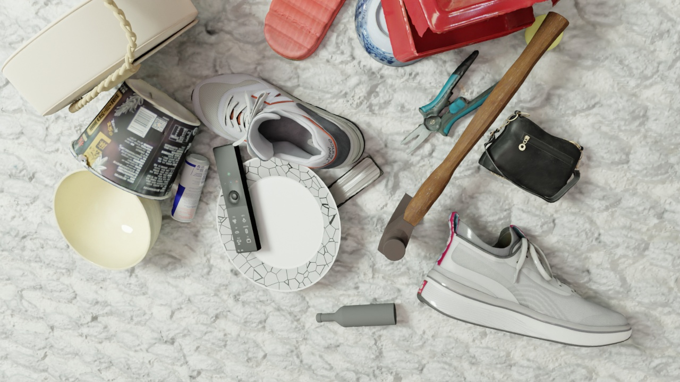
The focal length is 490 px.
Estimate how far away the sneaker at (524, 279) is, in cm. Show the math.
Opposite edges: (424, 279), (631, 330)
Real size across the view ≈ 26.4 cm
Size in pixels = sqrt((631 - 424)^2 + (330 - 279)^2) = 213 px
Distance = focal length * real size / size in pixels = 490 * 26.4 / 213 = 60.7 cm
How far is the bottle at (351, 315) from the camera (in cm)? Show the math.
Opposite edges: (315, 317), (396, 314)
Real size across the view ≈ 11.3 cm
Size in pixels = sqrt((396 - 315)^2 + (317 - 314)^2) = 81 px
Distance = focal length * real size / size in pixels = 490 * 11.3 / 81 = 68.4 cm
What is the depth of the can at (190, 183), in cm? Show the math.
Opposite edges: (200, 154), (180, 221)
Real size across the view ≈ 9.9 cm
Size in pixels = sqrt((200 - 180)^2 + (221 - 154)^2) = 70 px
Distance = focal length * real size / size in pixels = 490 * 9.9 / 70 = 69.3 cm
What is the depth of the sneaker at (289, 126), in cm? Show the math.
Opposite edges: (195, 86), (357, 161)
Real size across the view ≈ 21.6 cm
Size in pixels = sqrt((357 - 195)^2 + (161 - 86)^2) = 179 px
Distance = focal length * real size / size in pixels = 490 * 21.6 / 179 = 59.1 cm
